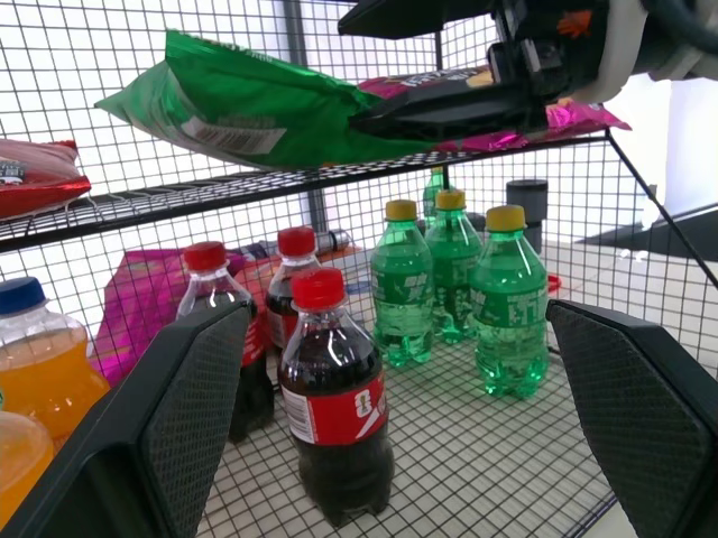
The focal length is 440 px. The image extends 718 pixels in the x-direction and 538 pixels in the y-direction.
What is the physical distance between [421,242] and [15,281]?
301mm

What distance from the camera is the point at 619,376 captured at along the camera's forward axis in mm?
75

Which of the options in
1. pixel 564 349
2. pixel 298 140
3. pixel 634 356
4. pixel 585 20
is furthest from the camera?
pixel 298 140

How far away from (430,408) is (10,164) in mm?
320

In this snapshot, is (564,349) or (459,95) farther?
(459,95)

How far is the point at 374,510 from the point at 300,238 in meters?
0.192

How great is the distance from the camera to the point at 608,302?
521 mm

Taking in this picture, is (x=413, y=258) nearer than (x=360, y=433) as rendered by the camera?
No

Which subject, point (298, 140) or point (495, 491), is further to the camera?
point (495, 491)

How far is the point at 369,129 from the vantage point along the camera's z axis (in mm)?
188

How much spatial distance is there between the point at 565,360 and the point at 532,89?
0.370ft

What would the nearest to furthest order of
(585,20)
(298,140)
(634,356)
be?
(634,356) < (585,20) < (298,140)

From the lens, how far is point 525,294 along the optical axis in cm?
33.2

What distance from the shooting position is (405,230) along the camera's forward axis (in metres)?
0.401

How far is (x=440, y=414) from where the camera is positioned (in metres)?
0.357

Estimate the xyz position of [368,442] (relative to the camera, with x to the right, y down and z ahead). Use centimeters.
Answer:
(0.5, 9.6, 24.9)

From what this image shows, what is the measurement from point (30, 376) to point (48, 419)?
1.21 inches

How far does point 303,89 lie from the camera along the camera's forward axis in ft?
0.590

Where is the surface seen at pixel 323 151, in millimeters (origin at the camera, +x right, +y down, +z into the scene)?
(-17, -58, 210)

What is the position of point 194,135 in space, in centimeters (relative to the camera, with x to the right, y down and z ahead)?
(-7.3, -6.1, 19.3)

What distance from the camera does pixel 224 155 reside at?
0.207 meters

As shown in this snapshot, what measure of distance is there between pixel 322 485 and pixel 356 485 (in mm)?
20

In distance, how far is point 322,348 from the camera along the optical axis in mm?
241
